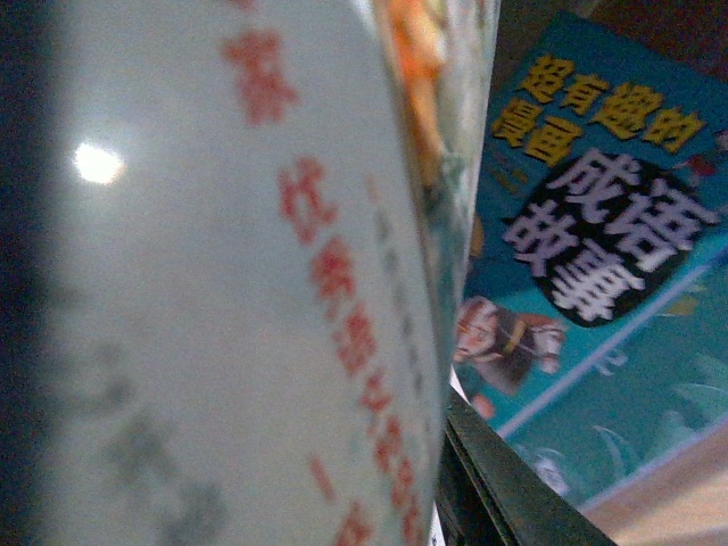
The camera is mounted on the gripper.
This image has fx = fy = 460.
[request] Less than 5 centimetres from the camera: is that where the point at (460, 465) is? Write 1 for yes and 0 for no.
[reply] 0
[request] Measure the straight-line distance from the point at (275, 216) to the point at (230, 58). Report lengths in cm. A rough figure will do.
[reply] 2 centimetres or so.
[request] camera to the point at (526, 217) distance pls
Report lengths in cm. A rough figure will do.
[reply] Looks like 28 centimetres.
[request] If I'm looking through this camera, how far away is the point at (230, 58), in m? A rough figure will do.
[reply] The point at (230, 58) sits about 0.05 metres away.
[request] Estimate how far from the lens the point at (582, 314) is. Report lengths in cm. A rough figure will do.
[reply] About 26 centimetres.
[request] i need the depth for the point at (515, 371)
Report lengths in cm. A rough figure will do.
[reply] Looks like 28 centimetres.
